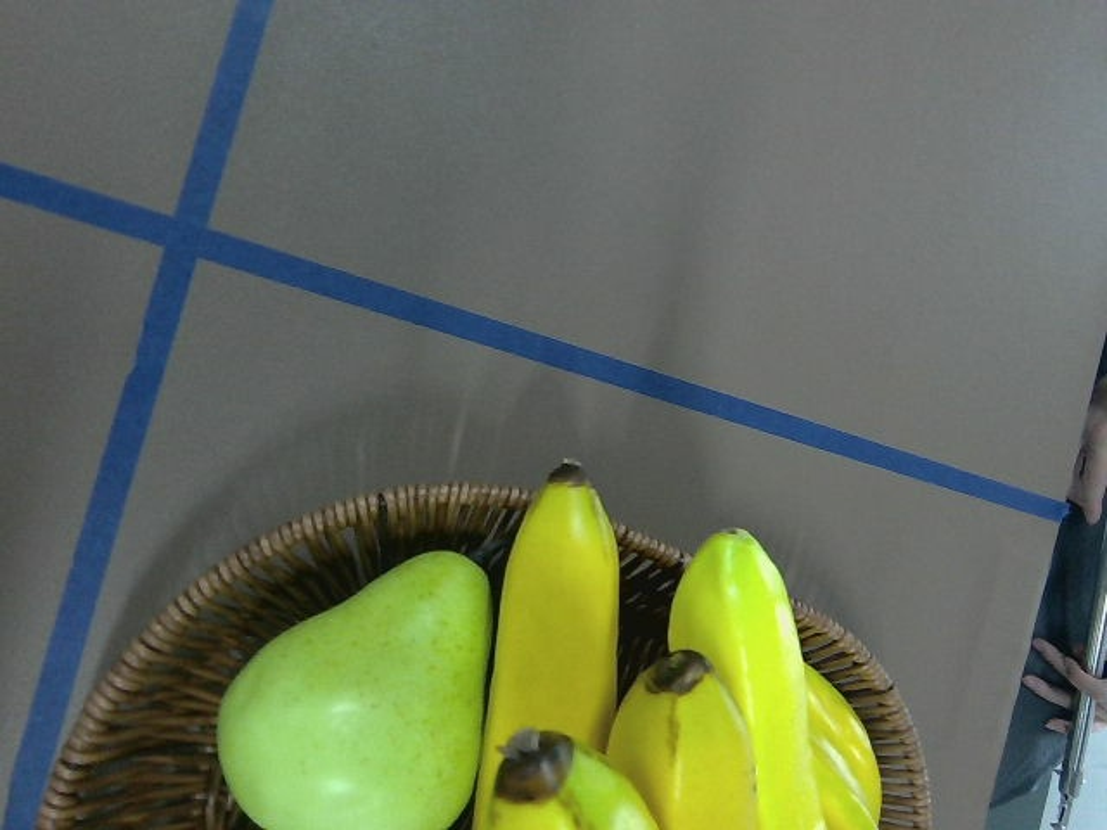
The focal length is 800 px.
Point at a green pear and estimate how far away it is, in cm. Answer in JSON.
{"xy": [351, 718], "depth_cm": 21.1}
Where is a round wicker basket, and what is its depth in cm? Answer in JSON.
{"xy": [135, 765], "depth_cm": 23.7}
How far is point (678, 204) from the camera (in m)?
0.31
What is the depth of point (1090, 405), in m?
0.39
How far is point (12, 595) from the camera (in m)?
0.25
